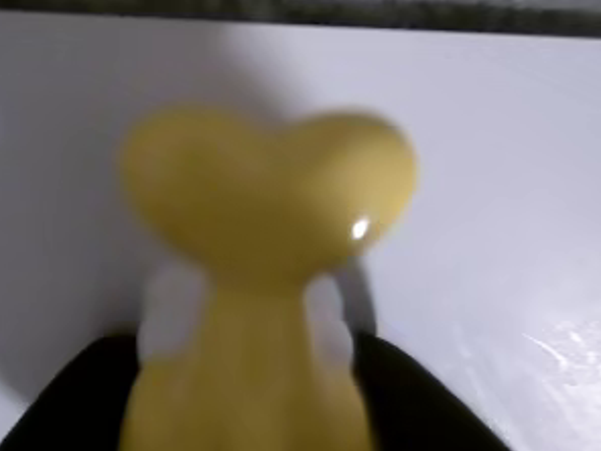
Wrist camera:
(1) Could you tell me how far apart the surface at [492, 137] and the surface at [271, 74] really are?
Solution: roughly 36 mm
(2) Camera distance of the surface at [394, 47]?
Solution: roughly 101 mm
(3) What is the distance between the camera and the surface at [492, 137]?
Solution: roughly 111 mm
(4) Taking depth into account, what's the distance between the surface at [551, 21] and the surface at [453, 23]?
Solution: roughly 14 mm
(5) What's the camera depth reading for the surface at [132, 78]?
Solution: roughly 98 mm
(6) What's the camera's distance to the surface at [61, 216]?
Solution: roughly 110 mm
